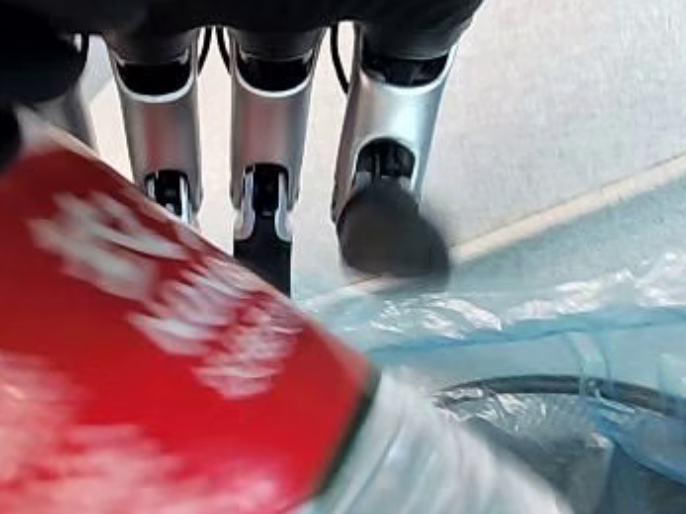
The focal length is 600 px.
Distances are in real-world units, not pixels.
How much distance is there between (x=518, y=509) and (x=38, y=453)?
0.200 feet

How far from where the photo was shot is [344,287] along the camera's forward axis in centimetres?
22.2

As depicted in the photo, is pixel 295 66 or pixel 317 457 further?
pixel 295 66

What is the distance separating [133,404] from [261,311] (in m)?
0.022

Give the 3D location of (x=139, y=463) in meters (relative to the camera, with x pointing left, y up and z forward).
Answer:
(0.023, -0.023, 0.065)

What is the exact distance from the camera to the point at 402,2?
0.241ft

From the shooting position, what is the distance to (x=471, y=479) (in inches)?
3.15

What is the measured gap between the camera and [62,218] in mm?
71

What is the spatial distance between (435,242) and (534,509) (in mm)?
66

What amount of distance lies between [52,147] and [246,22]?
0.031 meters

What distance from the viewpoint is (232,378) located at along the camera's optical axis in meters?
0.073

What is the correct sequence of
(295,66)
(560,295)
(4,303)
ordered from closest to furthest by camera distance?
1. (4,303)
2. (295,66)
3. (560,295)

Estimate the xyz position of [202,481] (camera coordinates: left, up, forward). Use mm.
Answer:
(16, -25, 66)

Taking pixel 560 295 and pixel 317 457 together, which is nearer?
pixel 317 457

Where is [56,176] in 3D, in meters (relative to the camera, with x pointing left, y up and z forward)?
(0.038, 0.010, 0.073)

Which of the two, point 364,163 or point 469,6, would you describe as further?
point 364,163

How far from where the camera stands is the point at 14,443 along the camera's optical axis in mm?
63

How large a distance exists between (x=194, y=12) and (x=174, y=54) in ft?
0.124

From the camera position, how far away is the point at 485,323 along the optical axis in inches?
8.24

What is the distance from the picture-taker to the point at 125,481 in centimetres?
6.4

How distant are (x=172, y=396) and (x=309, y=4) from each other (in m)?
0.049

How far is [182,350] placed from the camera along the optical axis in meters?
0.072

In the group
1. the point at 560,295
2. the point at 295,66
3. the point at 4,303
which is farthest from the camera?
the point at 560,295
